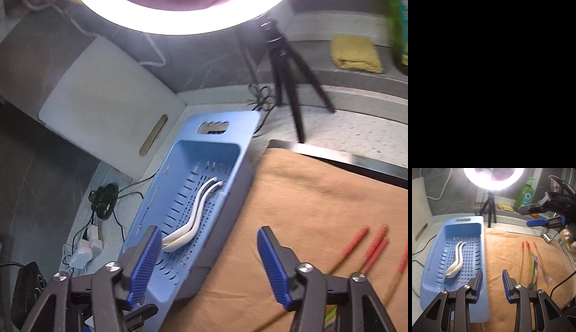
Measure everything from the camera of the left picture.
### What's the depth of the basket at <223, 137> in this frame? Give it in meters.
It's about 0.303 m away.

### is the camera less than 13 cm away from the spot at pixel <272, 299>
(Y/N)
N

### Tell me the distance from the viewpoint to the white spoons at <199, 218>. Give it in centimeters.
The camera is 32.7 cm from the white spoons at <199, 218>.

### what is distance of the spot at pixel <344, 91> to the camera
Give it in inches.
About 9.9 in.

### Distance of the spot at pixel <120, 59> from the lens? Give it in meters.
Its depth is about 0.433 m.

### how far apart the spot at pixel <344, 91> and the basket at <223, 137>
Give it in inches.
approx 9.2 in

